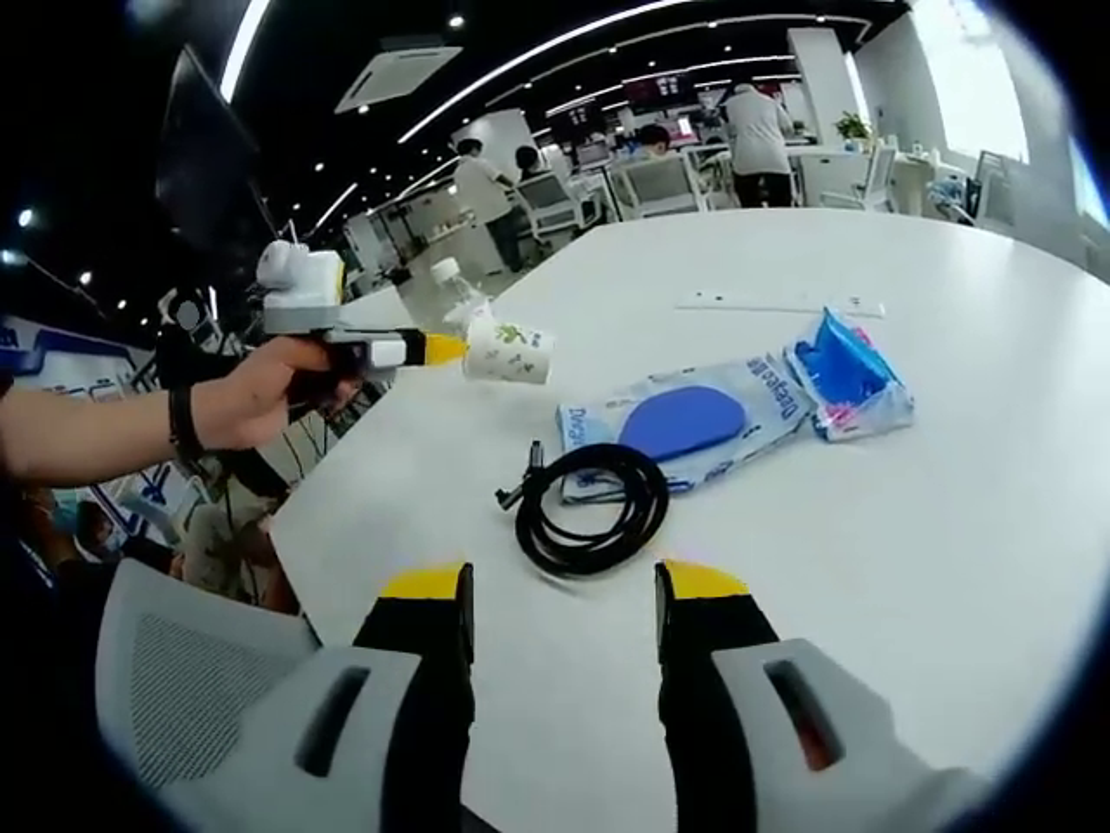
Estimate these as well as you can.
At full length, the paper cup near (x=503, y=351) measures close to 7.6 cm.
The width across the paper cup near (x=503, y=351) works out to 5.2 cm.
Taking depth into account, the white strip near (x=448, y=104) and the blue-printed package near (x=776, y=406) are 551.0 cm apart.
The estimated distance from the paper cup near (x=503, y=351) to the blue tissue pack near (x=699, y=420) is 18.3 cm.
